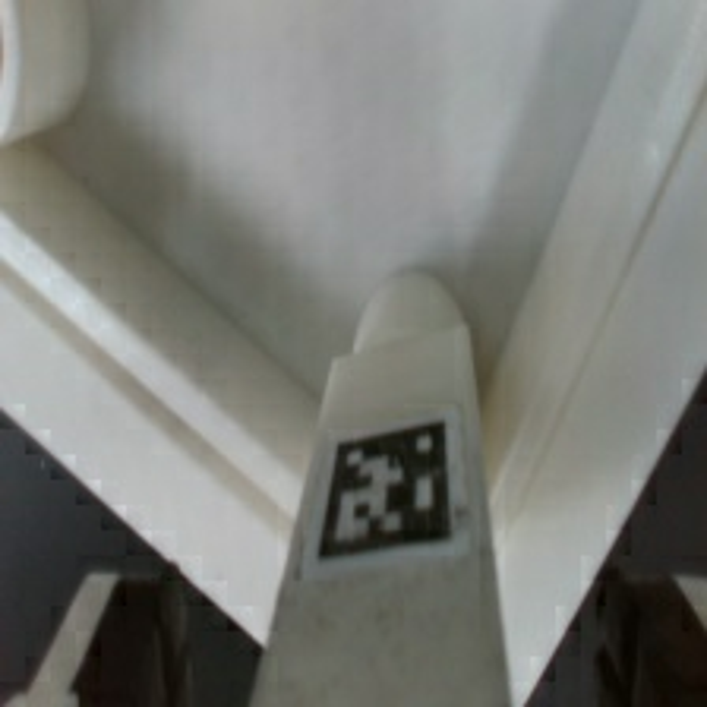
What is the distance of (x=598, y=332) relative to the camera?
10.3 cm

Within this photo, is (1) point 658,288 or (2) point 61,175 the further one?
(2) point 61,175

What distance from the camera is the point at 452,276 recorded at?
0.130 m

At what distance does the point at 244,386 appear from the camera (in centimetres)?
12.9

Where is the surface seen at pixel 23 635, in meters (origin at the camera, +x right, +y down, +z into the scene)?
(-0.123, 0.060, 0.183)

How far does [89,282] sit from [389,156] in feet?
0.243

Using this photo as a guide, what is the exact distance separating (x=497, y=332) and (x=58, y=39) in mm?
114

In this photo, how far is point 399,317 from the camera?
121mm

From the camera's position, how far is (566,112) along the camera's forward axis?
0.118 metres

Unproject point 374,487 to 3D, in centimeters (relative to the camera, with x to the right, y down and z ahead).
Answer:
(0.3, 1.3, 8.3)

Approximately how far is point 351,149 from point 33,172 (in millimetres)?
82

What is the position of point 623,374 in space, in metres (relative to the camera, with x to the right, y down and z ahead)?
(0.055, 0.003, 0.104)

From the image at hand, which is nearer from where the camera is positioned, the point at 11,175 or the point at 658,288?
the point at 658,288

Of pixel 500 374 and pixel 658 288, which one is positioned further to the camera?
pixel 500 374

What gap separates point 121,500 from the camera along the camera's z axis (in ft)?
0.422

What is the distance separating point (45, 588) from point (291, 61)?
13.8cm

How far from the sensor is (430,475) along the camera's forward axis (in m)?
0.082

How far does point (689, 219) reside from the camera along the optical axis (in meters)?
0.096

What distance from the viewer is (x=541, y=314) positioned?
0.375 feet

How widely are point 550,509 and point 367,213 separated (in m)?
0.060
